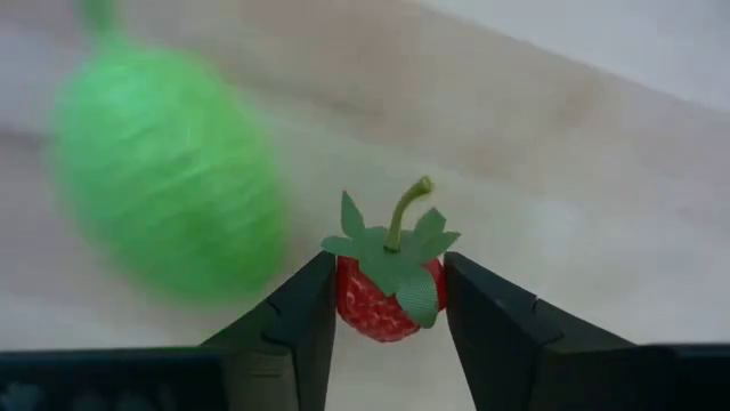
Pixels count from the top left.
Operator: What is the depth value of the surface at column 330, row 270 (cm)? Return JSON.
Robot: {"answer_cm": 9.2}
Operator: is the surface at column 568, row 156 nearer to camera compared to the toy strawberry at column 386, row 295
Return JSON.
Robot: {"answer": false}
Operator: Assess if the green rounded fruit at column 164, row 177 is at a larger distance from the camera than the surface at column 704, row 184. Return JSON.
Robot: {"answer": false}
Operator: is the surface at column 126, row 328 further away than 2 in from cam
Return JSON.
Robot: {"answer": true}
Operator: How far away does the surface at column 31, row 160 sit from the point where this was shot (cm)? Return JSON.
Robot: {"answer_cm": 12.2}
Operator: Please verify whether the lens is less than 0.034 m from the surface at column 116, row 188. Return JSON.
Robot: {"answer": false}
